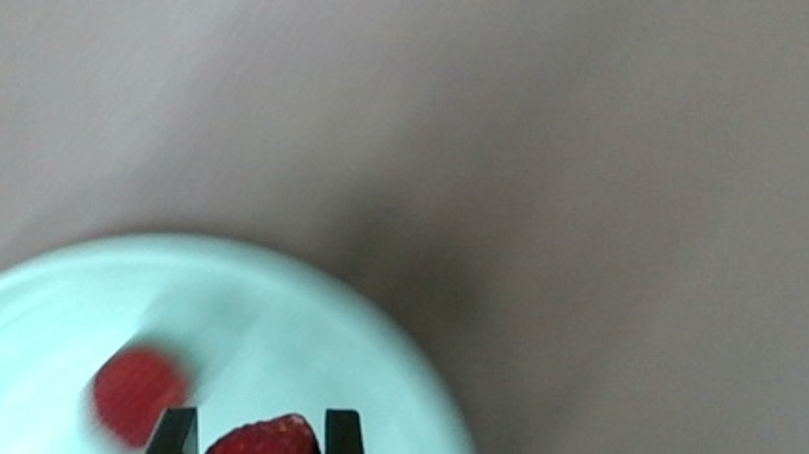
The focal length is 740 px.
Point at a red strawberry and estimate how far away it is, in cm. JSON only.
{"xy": [139, 382], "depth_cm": 21.7}
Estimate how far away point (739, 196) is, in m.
0.24
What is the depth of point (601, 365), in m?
0.25
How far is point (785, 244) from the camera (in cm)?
24.7
